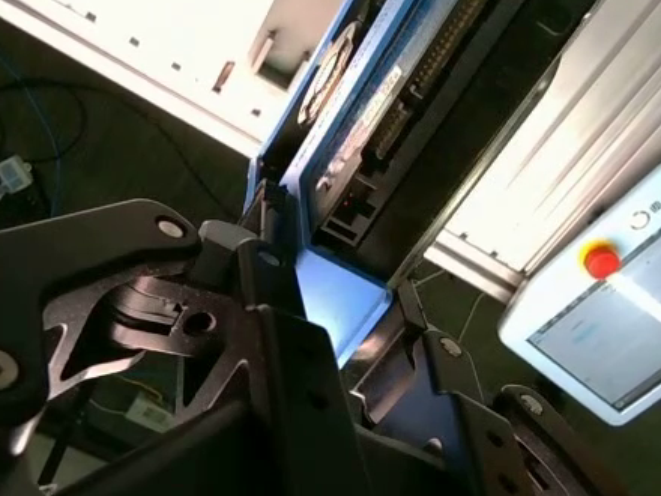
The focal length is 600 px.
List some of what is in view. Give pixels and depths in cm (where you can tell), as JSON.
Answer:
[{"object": "disk", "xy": [331, 71]}, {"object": "teach pendant", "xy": [652, 284], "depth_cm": 60.6}]

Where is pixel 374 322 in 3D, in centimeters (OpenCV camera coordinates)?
(1.0, 1.7, 13.8)

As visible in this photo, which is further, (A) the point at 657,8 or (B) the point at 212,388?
(A) the point at 657,8

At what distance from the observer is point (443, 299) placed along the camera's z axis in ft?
5.382

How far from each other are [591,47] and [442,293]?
1139 mm

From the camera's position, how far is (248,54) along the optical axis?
51.6cm

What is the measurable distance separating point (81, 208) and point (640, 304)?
1.249m

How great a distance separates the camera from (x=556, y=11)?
0.118 m

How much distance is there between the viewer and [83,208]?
1.438m

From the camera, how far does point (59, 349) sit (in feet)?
0.287

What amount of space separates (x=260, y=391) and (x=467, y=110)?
2.93 inches

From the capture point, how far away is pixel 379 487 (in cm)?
8.2

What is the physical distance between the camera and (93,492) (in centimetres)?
6.0

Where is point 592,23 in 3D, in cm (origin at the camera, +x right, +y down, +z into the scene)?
(22.0, -18.8, 52.7)

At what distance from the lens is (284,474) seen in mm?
68

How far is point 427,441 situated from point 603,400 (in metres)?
0.648

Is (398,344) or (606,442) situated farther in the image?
(606,442)

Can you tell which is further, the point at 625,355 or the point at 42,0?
the point at 625,355
